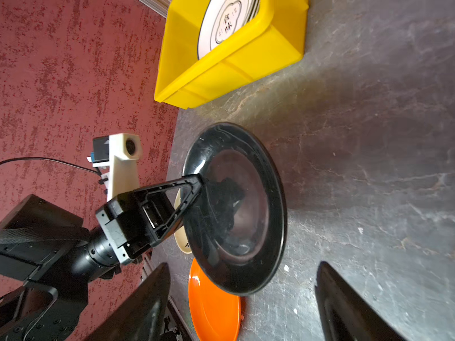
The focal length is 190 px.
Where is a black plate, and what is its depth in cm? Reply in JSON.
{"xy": [235, 220], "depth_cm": 20.4}
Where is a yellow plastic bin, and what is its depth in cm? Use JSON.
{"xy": [265, 46], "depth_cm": 25.0}
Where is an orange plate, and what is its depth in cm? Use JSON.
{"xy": [215, 307], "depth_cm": 33.0}
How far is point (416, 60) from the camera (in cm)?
17.9
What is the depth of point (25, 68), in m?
0.427
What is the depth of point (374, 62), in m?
0.205
